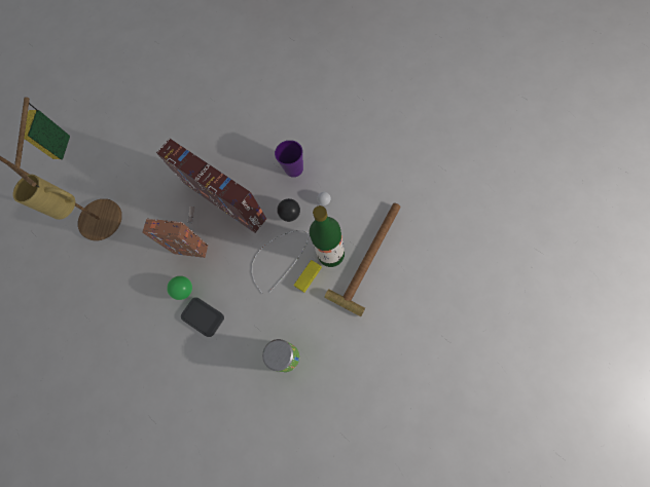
What's the z-distance of the box seen at (175, 237) from the camera, in meters? 1.02 m
Guess how far the ball seen at (288, 210) is from the lens. Give it in meters. 1.14 m
How far from the camera would you say pixel (250, 217) is, in meters? 1.11 m
